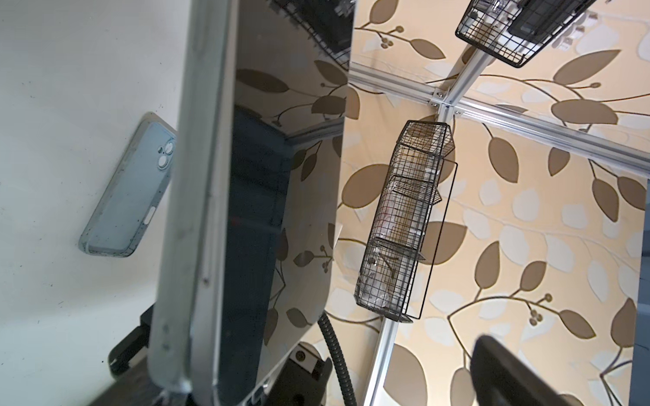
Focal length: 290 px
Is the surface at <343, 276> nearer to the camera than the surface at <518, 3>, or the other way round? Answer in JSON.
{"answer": "surface at <518, 3>"}
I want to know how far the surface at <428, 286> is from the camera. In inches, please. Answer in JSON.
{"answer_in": 26.2}
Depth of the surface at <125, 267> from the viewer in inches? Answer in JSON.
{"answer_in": 14.7}
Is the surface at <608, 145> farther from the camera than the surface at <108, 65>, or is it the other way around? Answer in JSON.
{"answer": "surface at <608, 145>"}
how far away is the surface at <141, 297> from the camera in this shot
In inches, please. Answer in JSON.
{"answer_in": 16.8}
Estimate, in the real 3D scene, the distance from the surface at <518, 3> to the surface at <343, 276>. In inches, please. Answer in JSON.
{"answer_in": 21.9}
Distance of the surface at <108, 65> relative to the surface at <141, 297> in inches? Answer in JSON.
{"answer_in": 11.8}
